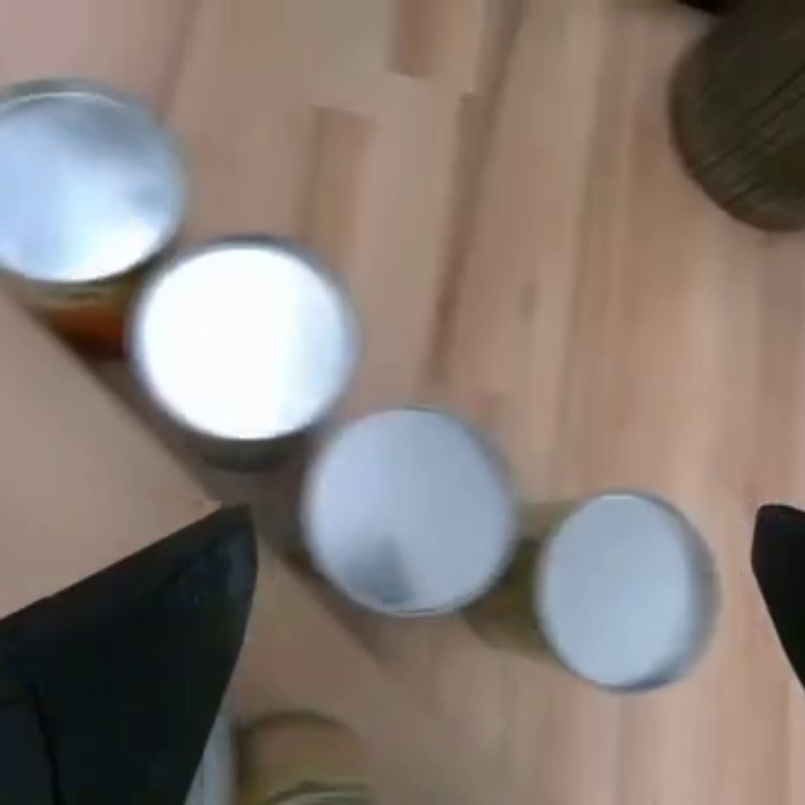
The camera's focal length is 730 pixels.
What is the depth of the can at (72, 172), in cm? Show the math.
Real span ≈ 7.6 cm
Edge pixels: (15, 289), (113, 90)
Span in the image = √((113 - 15)² + (289 - 90)²) = 222 px
Distance from the camera = focal length × real span / span in the image = 730 × 7.6 / 222 = 25.0 cm
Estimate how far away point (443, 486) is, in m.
0.241
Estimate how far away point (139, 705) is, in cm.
7.3
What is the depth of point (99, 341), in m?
0.269
